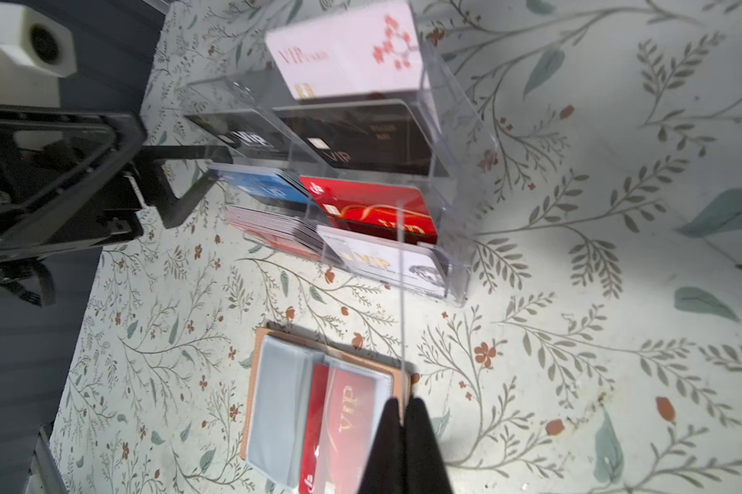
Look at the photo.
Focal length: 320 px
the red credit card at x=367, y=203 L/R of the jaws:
left
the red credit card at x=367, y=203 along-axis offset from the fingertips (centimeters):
9.0
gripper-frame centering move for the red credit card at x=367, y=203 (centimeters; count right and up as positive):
(-1.8, 2.8)
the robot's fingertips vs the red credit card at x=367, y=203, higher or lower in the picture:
lower
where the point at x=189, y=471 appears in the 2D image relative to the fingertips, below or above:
below
